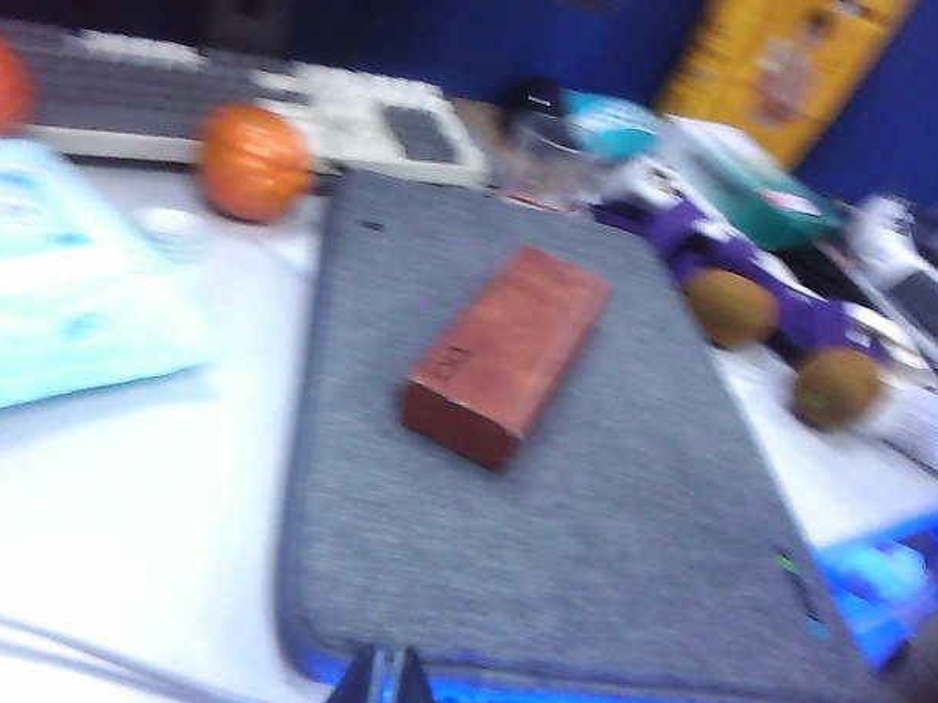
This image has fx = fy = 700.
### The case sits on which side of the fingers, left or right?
right

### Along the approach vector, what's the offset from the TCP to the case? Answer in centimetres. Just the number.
27.3

